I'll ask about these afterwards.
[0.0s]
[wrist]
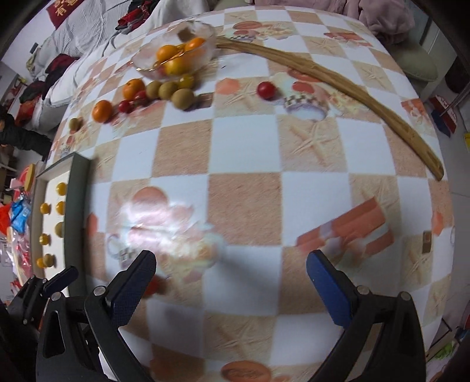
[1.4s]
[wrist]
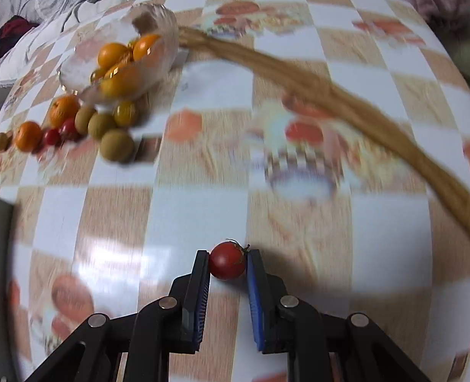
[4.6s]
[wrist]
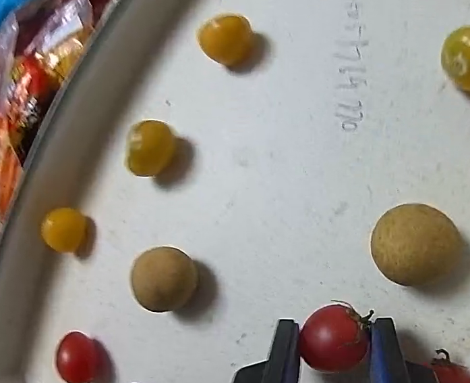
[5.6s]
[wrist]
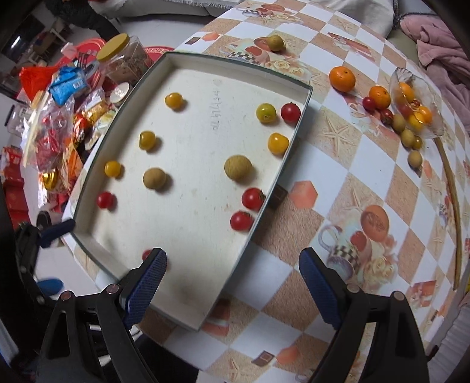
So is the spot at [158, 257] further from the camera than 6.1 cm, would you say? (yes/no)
yes
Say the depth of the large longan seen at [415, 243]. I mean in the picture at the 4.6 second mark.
roughly 10.3 cm
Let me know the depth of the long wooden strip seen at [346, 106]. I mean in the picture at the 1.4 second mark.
roughly 14.8 cm
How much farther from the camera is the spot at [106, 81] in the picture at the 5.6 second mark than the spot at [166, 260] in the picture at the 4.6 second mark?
33.8 cm
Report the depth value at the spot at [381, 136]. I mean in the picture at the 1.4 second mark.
roughly 13.7 cm
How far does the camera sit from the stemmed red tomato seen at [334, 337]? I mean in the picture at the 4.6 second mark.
roughly 10.5 cm
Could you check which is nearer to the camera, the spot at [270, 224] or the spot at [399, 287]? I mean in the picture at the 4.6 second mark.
the spot at [399, 287]
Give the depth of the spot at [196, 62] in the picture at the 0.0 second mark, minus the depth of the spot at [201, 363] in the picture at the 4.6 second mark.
2.5 cm
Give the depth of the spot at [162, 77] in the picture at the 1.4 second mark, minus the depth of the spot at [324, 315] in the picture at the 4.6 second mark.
7.1 cm
